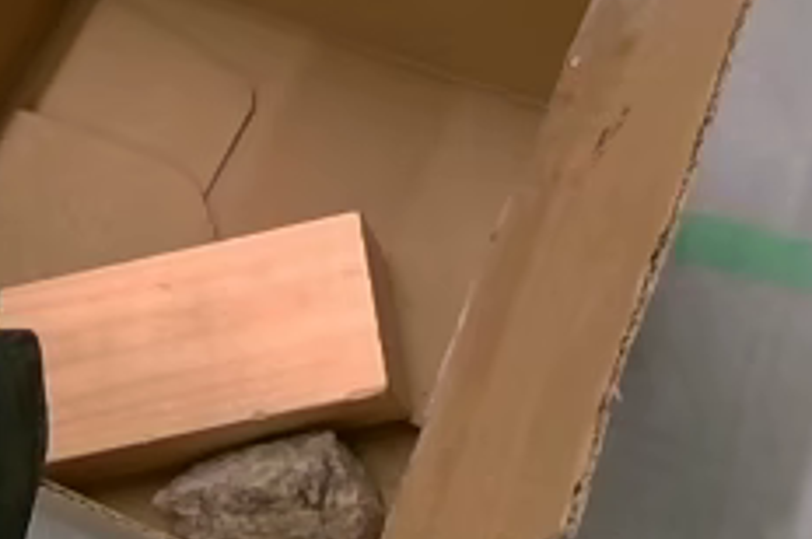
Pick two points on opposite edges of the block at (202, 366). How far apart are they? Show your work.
True size ~ 6.3 cm
Opposite edges: (178, 253), (220, 445)
Apparent size = sqrt((220 - 178)**2 + (445 - 253)**2) = 197 px
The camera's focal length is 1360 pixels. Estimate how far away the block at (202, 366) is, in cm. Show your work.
Depth = focal length * true size / apparent size = 1360 * 6.3 / 197 = 43.5 cm
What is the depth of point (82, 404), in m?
0.419
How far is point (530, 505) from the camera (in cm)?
27.4
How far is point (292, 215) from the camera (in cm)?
48.1
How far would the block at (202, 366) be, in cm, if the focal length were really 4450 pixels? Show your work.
Depth = focal length * true size / apparent size = 4450 * 6.3 / 197 = 142.3 cm
